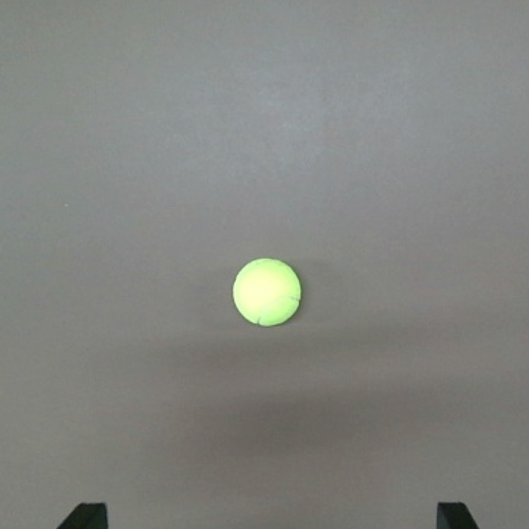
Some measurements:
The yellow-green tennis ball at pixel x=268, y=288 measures 6.5 cm across.
